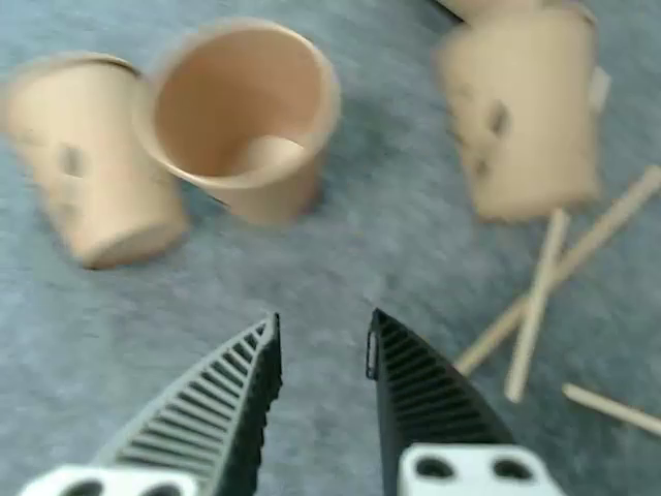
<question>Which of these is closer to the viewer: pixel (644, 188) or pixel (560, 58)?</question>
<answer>pixel (560, 58)</answer>
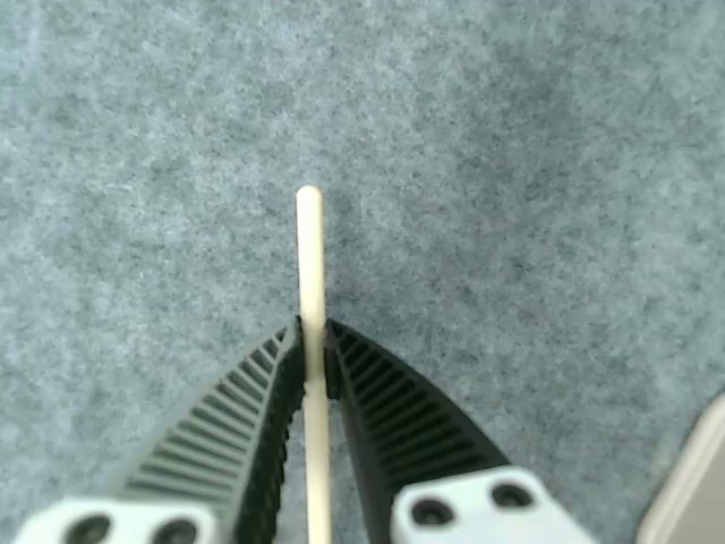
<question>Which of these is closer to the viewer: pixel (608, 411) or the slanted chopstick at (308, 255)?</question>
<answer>the slanted chopstick at (308, 255)</answer>
